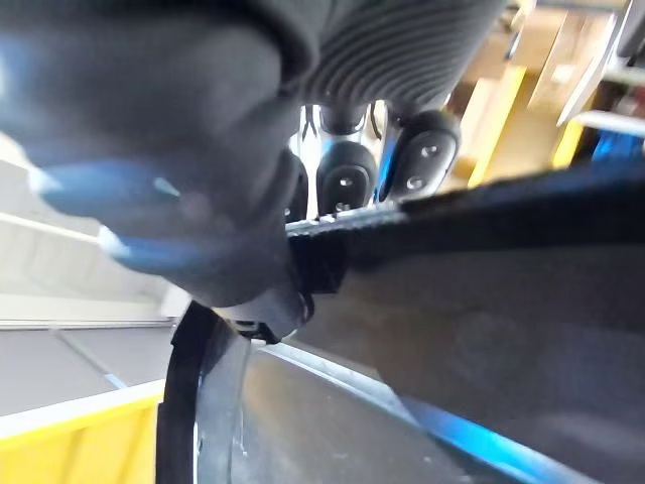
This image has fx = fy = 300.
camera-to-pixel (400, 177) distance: 107 millimetres.
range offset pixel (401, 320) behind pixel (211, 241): 21 millimetres.
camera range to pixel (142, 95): 41 millimetres.
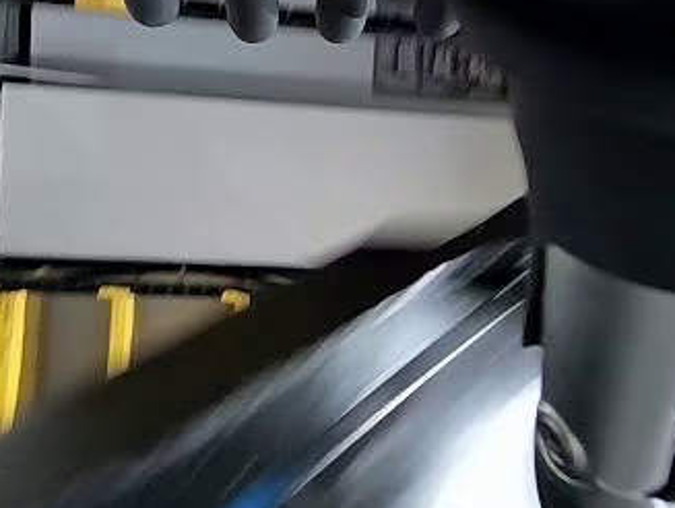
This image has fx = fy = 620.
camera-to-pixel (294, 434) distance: 127 millimetres.
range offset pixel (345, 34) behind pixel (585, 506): 55 millimetres.
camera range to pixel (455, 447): 169 millimetres.
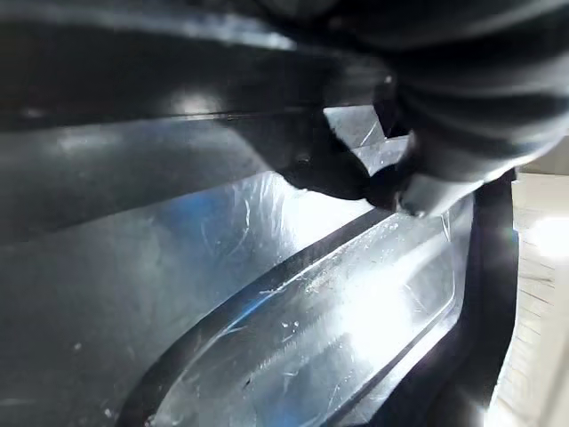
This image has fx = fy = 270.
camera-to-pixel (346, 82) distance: 69 millimetres.
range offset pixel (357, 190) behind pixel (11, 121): 53 millimetres.
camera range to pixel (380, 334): 118 millimetres.
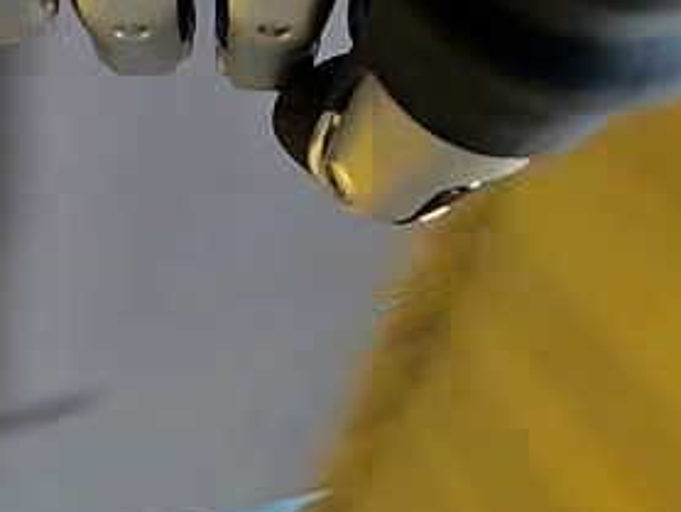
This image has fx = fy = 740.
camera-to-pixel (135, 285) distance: 1011 millimetres.
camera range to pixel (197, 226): 1000 millimetres.
